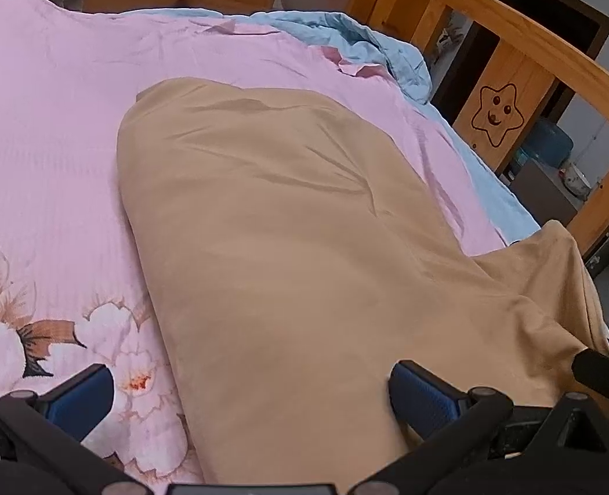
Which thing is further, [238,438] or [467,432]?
[238,438]

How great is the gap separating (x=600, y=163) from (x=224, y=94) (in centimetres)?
245.9

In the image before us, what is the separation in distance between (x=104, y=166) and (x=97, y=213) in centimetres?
5.3

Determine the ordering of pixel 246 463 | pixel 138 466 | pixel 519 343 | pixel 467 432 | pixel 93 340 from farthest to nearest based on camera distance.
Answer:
pixel 519 343 → pixel 93 340 → pixel 138 466 → pixel 246 463 → pixel 467 432

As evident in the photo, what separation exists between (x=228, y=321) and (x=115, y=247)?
11.6cm

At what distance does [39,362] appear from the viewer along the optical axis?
0.165 metres

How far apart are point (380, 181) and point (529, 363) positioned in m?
0.153

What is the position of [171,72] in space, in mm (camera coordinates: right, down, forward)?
(-146, -200, 439)

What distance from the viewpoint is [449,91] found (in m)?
2.666

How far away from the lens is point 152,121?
0.250m

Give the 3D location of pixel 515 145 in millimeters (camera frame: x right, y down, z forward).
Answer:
(332, -159, 598)

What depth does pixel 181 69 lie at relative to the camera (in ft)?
1.492

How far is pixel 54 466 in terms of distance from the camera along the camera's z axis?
58 millimetres

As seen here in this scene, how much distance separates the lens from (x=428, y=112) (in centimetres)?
66.7

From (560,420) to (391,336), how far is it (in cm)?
9.4

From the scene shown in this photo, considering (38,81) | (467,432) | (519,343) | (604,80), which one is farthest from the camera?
(604,80)

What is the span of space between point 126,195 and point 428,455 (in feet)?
0.698

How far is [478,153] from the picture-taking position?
654mm

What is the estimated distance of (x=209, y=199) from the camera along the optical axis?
20.2cm

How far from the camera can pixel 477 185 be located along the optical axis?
55.1cm

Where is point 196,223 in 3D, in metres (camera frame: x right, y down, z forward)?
(-0.049, -0.011, 0.193)

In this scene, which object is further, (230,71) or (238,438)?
(230,71)

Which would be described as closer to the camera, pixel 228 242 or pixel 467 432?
pixel 467 432
